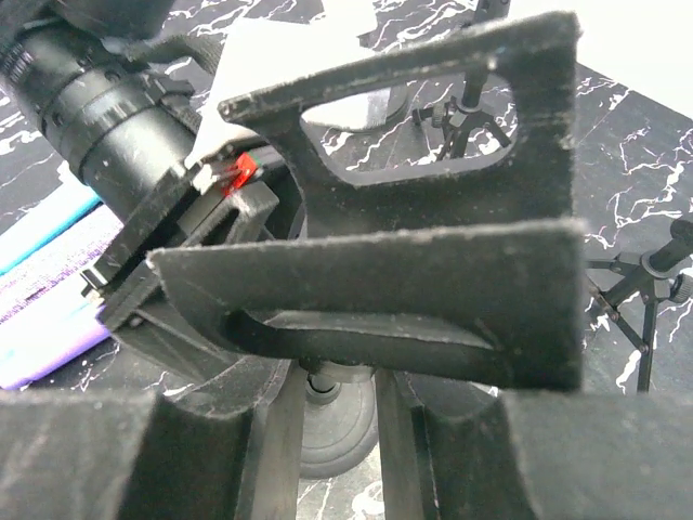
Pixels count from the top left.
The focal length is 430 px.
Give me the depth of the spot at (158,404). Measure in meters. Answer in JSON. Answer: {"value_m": 0.038}
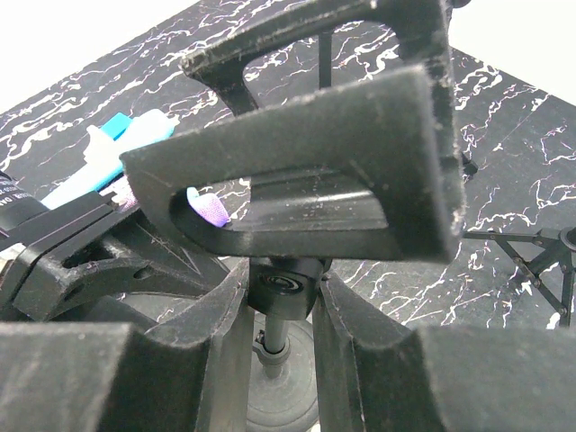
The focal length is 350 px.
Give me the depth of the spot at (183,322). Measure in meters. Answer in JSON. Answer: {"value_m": 0.080}
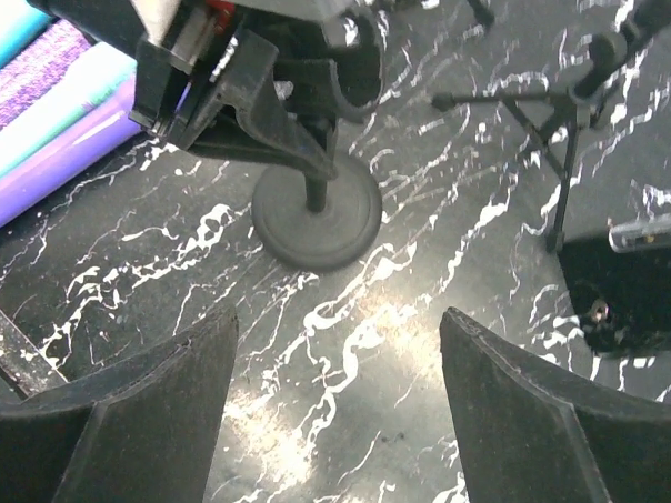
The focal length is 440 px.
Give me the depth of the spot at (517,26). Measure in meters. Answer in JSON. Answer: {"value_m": 0.436}
